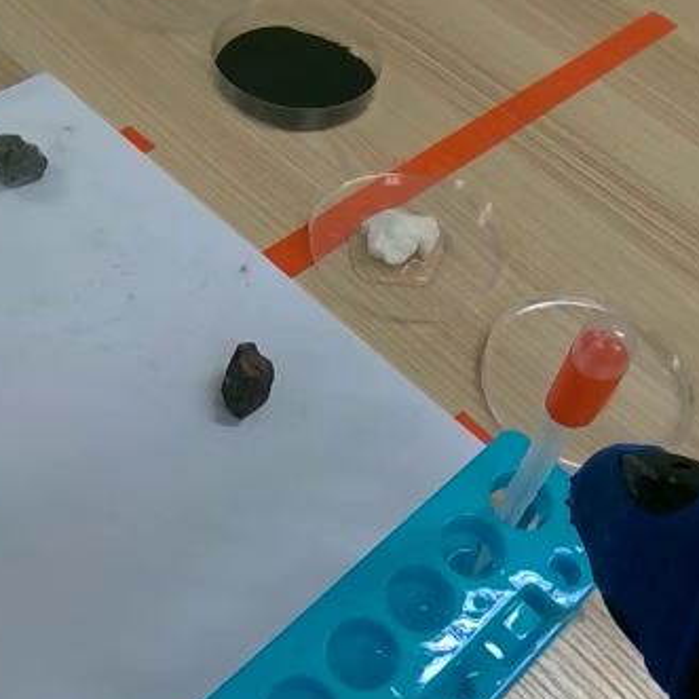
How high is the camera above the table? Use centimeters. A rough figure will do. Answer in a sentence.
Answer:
The camera is at 28 cm.
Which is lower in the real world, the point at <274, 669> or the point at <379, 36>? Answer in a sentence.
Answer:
The point at <379, 36> is lower.
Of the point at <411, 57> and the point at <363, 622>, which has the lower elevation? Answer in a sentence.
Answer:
The point at <411, 57> is lower.
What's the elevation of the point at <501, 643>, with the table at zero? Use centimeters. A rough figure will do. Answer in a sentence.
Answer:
It's 6 cm up.
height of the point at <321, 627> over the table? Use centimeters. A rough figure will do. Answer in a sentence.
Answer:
Its height is 7 cm.
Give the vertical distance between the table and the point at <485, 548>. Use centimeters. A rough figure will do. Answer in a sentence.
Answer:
It's 7 cm up.
